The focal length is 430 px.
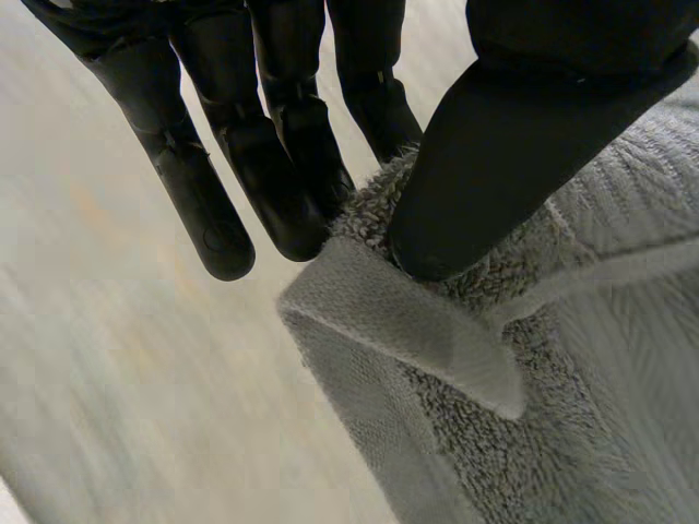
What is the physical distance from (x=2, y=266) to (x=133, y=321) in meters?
0.159

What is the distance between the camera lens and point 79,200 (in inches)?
19.97

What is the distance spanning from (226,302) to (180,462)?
185 mm

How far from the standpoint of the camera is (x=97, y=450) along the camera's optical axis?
0.467m

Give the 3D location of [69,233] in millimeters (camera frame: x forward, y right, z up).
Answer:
(500, -330, 38)

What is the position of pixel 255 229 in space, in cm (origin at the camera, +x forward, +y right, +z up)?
(53.8, -12.0, 4.5)

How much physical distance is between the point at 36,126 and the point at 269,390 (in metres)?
0.424

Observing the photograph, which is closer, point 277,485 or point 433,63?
point 277,485

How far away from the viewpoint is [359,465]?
0.505 meters

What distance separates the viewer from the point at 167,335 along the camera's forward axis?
1.636ft

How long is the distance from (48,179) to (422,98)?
0.491 metres

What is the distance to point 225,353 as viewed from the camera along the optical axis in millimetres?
505

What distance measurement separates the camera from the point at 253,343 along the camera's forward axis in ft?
1.681

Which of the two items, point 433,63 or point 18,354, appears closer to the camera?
point 18,354

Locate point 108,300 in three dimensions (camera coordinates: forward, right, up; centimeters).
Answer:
(49.5, -28.1, -4.1)

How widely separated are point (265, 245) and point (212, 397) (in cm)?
19.2

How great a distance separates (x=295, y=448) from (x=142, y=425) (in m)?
0.174

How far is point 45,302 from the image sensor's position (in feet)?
1.589

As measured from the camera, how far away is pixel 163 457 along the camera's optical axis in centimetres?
47.6

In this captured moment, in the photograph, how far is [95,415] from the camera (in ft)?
1.552
